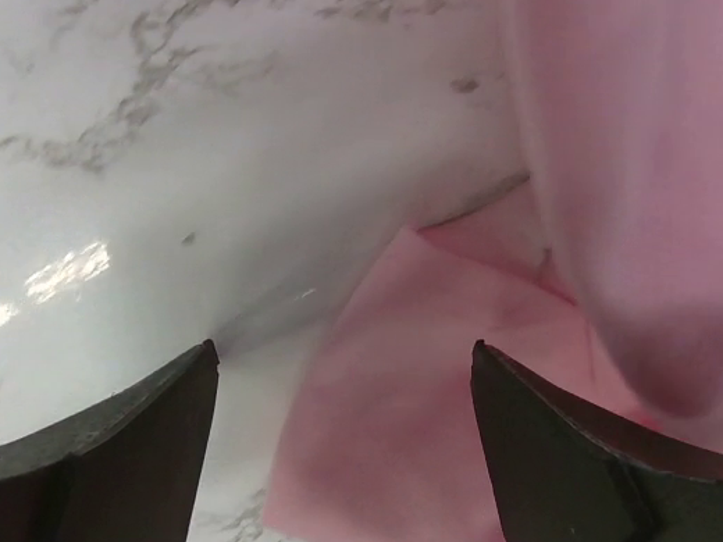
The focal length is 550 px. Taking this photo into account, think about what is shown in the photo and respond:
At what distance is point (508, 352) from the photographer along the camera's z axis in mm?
171

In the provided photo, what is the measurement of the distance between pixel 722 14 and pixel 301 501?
188mm

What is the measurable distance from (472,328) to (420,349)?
0.017 meters

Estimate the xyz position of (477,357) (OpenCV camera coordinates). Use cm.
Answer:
(3.1, 2.3, 14.6)

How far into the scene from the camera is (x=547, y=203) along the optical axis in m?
0.158

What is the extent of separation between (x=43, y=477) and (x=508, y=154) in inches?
5.09

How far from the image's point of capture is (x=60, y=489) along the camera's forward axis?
68 mm

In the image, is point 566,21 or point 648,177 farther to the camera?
point 648,177

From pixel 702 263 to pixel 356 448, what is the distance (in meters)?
0.127

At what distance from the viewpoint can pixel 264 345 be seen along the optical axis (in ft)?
0.511

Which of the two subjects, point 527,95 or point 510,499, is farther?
point 527,95

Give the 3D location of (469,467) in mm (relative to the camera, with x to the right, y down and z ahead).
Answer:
(34, 63, 173)

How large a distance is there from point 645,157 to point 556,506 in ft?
0.367

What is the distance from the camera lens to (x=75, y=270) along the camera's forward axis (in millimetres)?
134

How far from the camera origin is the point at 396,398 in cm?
17.1

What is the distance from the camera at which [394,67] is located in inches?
5.24

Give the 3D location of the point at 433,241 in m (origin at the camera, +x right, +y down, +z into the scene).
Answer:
(0.020, -0.008, 0.155)

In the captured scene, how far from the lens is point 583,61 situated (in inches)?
5.66

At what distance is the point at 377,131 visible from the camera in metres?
0.138

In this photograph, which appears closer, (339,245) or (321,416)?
(339,245)

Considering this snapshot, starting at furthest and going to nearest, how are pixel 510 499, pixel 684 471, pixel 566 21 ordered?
pixel 566 21 > pixel 510 499 > pixel 684 471

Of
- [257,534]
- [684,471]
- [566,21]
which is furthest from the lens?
[257,534]

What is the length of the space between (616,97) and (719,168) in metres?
0.045
